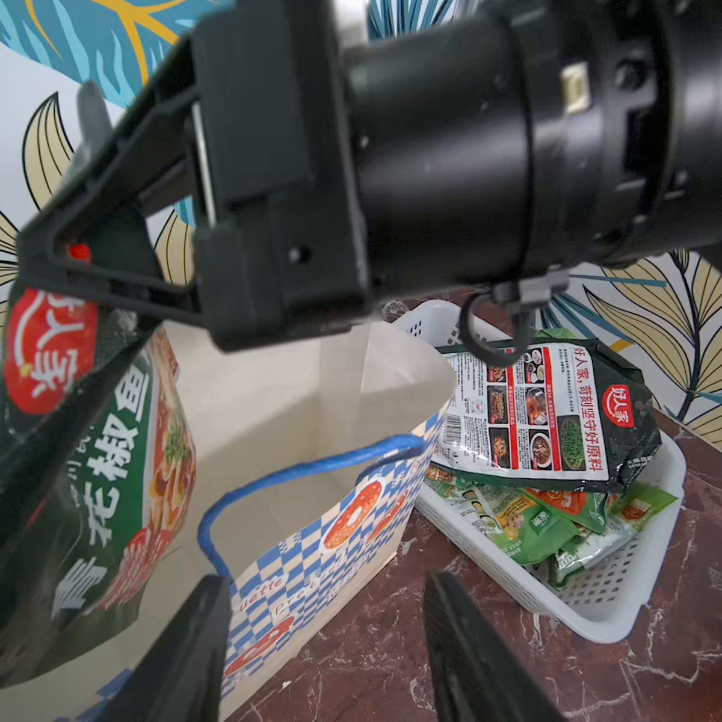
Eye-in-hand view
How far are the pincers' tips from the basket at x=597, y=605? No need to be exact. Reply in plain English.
The basket is located 15 inches from the end effector's fingertips.
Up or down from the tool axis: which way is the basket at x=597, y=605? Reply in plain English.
To aim directly at the basket at x=597, y=605, the end effector must shift, in its own frame, down.
